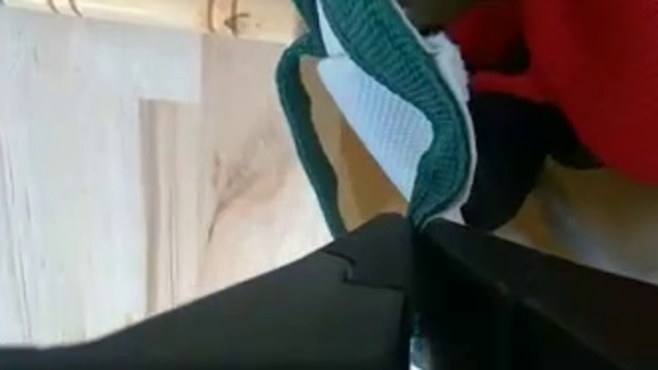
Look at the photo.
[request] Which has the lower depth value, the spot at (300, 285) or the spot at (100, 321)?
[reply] The spot at (300, 285).
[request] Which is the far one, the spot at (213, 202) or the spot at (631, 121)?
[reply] The spot at (213, 202).
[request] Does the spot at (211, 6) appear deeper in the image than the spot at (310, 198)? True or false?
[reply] False.
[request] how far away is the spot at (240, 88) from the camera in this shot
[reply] 22.1 cm.
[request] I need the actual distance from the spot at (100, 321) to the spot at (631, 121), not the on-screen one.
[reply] 22.1 cm.
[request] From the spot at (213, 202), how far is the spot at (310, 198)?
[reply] 3.6 cm.
